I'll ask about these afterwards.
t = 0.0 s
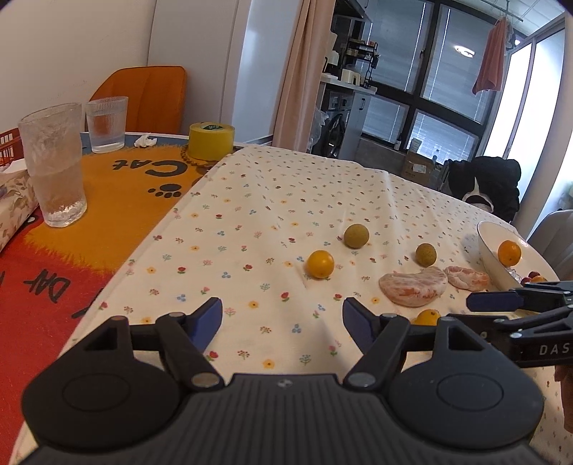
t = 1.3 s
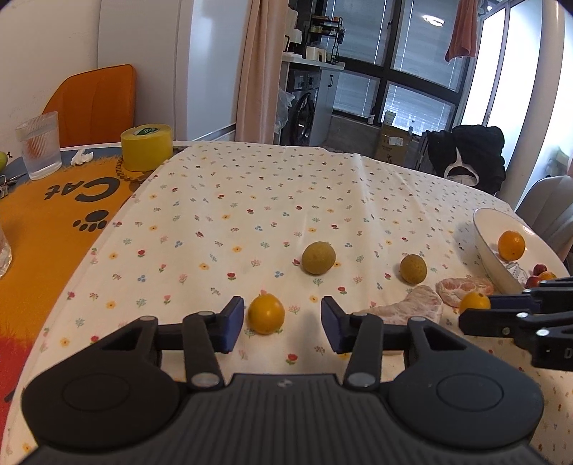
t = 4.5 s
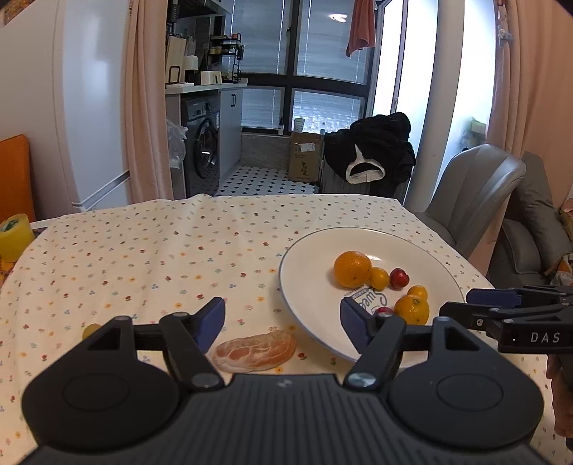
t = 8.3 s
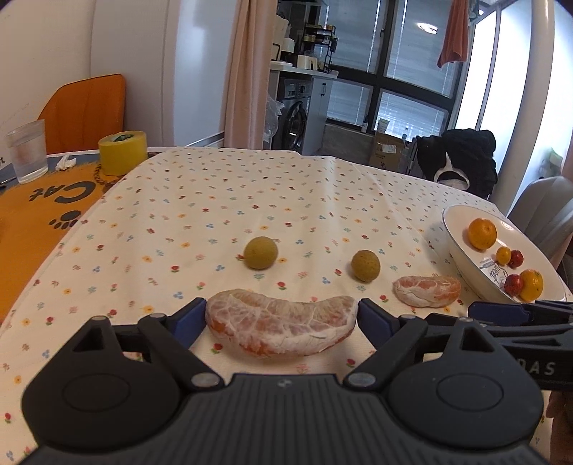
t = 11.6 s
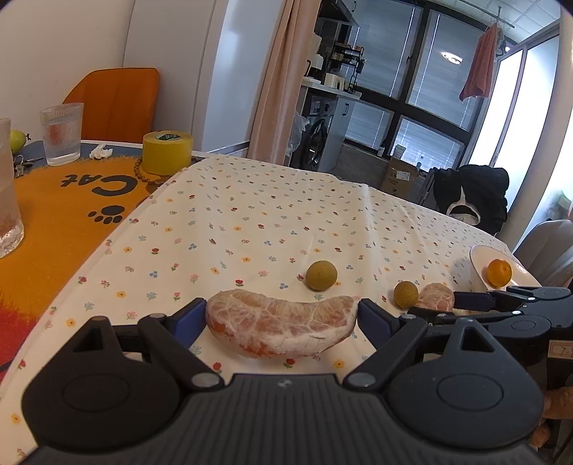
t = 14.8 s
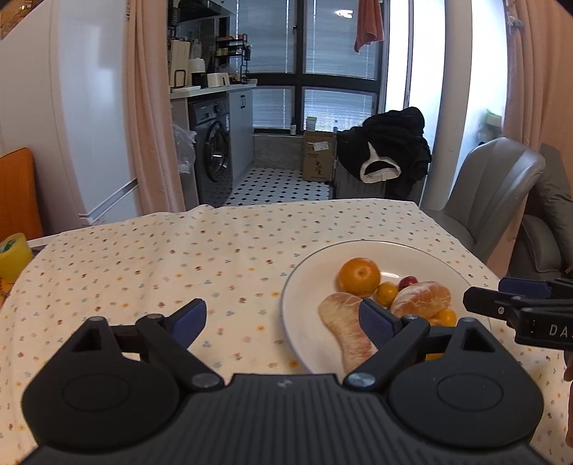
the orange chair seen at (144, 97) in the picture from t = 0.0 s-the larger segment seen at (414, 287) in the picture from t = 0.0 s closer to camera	the larger segment
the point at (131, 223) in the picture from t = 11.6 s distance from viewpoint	0.232 m
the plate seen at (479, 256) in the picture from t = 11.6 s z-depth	0.308 m
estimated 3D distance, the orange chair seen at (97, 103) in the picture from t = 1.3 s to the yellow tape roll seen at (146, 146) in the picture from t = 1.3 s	0.690 m
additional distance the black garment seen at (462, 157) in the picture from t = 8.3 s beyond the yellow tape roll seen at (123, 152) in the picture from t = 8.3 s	0.640 m
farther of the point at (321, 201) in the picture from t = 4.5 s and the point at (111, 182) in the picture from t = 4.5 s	the point at (111, 182) in the picture from t = 4.5 s
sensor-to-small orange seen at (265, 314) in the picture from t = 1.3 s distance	0.161 m
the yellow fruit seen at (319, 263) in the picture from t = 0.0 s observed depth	0.226 m
